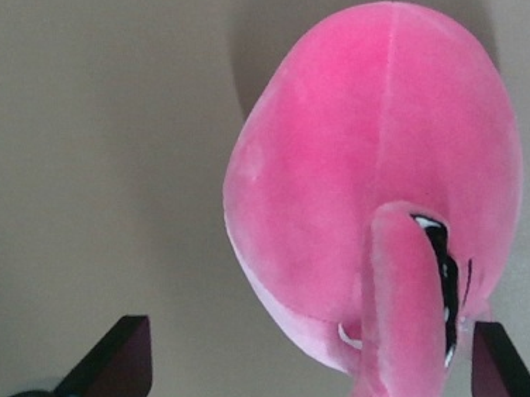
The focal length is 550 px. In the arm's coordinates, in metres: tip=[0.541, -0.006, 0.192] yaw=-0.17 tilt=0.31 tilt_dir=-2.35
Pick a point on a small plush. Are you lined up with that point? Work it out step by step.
Small plush: pixel (372, 185)
Spot straight below the gripper: (339, 276)
Gap right in the image ≈ 0.012 m
Gap up in the image ≈ 0.033 m
Image right, in the arm's axes = (cos(yaw), sin(yaw)) = (cos(-0.17), sin(-0.17)) = (0.986, -0.169)
Image up, in the arm's axes = (-sin(yaw), cos(yaw)) = (0.169, 0.986)
Move = gap right × image right + gap up × image up = 0.012 × (0.986, -0.169) + 0.033 × (0.169, 0.986) = (0.017, 0.031) m
Goal = tip + move = (0.541, -0.006) + (0.017, 0.031) = (0.558, 0.025) m
Length of the move = √(0.017² + 0.031²) = 0.035 m
Lined up (within 0.02 m)? 0.035 ≥ 0.02, so no
